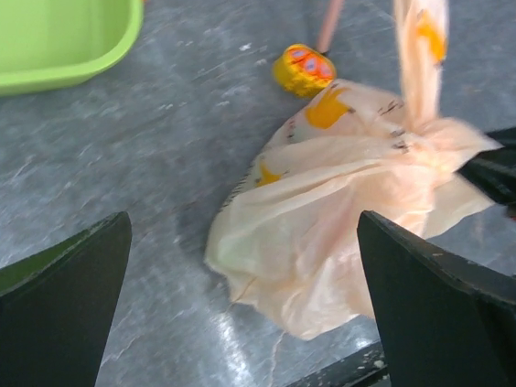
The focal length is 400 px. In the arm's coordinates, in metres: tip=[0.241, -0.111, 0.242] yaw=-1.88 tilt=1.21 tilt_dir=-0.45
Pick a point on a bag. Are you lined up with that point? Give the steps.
Bag: pixel (367, 153)
Spot straight below the gripper: (152, 261)
Offset right in the picture ≈ 0.115 m
Offset up in the picture ≈ 0.063 m
Picture right, in the arm's axes = (cos(yaw), sin(yaw)) = (cos(-1.88), sin(-1.88)) = (-0.304, -0.953)
Picture up, in the arm's axes = (-sin(yaw), cos(yaw)) = (0.953, -0.304)
Move = offset right * picture right + offset up * picture up = 0.115 * (-0.304, -0.953) + 0.063 * (0.953, -0.304) = (0.025, -0.129) m
Goal = tip + move = (0.241, -0.111) + (0.025, -0.129) = (0.266, -0.240) m
Length of the move = sqrt(0.025^2 + (-0.129)^2) = 0.131 m
Lined up (within 0.02 m)? 0.131 >= 0.02, so no
